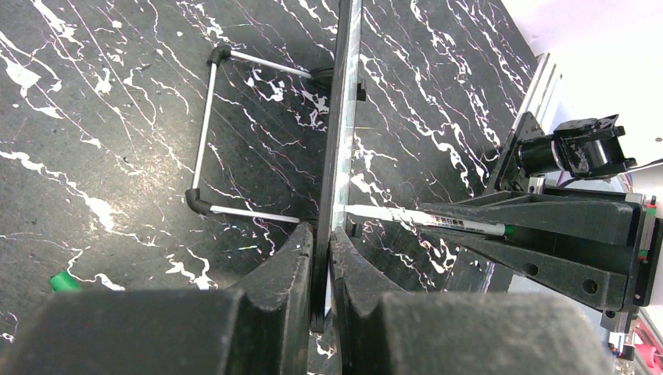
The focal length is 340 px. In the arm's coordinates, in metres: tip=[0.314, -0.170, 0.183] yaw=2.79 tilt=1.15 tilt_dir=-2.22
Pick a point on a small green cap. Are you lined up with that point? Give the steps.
Small green cap: at (59, 279)
Going straight down, the gripper lands at: (214, 241)
Error right in the image ≈ -0.105 m
Error up in the image ≈ -0.028 m
Image right, in the arm's axes = (cos(yaw), sin(yaw)) = (cos(2.79), sin(2.79)) = (-0.939, 0.344)
Image up, in the arm's axes = (-sin(yaw), cos(yaw)) = (-0.344, -0.939)
Move = error right * image right + error up * image up = -0.105 * (-0.939, 0.344) + (-0.028) * (-0.344, -0.939) = (0.108, -0.010) m
New position = tip + move = (0.314, -0.170) + (0.108, -0.010) = (0.422, -0.180) m
Length of the move = sqrt(0.108^2 + (-0.010)^2) = 0.108 m
Lined up (within 0.02 m)? 0.108 >= 0.02, so no
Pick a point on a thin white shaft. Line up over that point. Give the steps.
Thin white shaft: at (235, 54)
Going straight down, the gripper lands at: (214, 241)
Error right in the image ≈ 0.010 m
Error up in the image ≈ 0.182 m
Image right, in the arm's axes = (cos(yaw), sin(yaw)) = (cos(2.79), sin(2.79)) = (-0.939, 0.344)
Image up, in the arm's axes = (-sin(yaw), cos(yaw)) = (-0.344, -0.939)
Move = error right * image right + error up * image up = 0.010 * (-0.939, 0.344) + 0.182 * (-0.344, -0.939) = (-0.072, -0.167) m
New position = tip + move = (0.314, -0.170) + (-0.072, -0.167) = (0.242, -0.337) m
Length of the move = sqrt((-0.072)^2 + (-0.167)^2) = 0.182 m
Lined up already (within 0.02 m)? 0.182 >= 0.02, so no
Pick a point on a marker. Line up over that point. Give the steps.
Marker: at (445, 223)
Going straight down, the gripper lands at: (214, 241)
Error right in the image ≈ 0.136 m
Error up in the image ≈ 0.013 m
Image right, in the arm's axes = (cos(yaw), sin(yaw)) = (cos(2.79), sin(2.79)) = (-0.939, 0.344)
Image up, in the arm's axes = (-sin(yaw), cos(yaw)) = (-0.344, -0.939)
Move = error right * image right + error up * image up = 0.136 * (-0.939, 0.344) + 0.013 * (-0.344, -0.939) = (-0.132, 0.035) m
New position = tip + move = (0.314, -0.170) + (-0.132, 0.035) = (0.182, -0.135) m
Length of the move = sqrt((-0.132)^2 + 0.035^2) = 0.137 m
Lined up already (within 0.02 m)? 0.137 >= 0.02, so no
